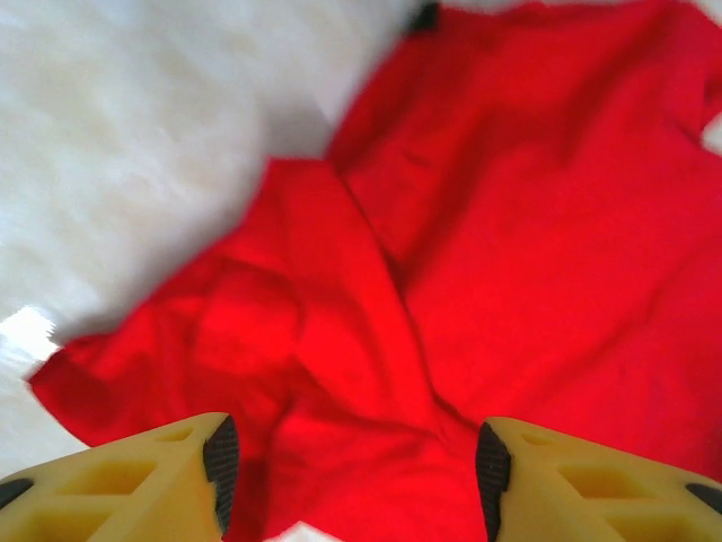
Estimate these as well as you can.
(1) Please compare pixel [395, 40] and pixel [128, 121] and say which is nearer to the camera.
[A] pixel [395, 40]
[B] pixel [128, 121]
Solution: [B] pixel [128, 121]
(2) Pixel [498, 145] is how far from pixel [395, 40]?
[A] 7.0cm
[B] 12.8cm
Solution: [A] 7.0cm
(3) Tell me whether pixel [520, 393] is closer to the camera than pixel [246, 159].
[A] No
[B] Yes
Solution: [A] No
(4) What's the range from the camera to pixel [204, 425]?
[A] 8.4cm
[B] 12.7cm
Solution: [A] 8.4cm
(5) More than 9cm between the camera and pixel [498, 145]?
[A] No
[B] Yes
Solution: [B] Yes
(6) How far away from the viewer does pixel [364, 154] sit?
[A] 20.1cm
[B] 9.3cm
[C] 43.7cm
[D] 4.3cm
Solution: [A] 20.1cm
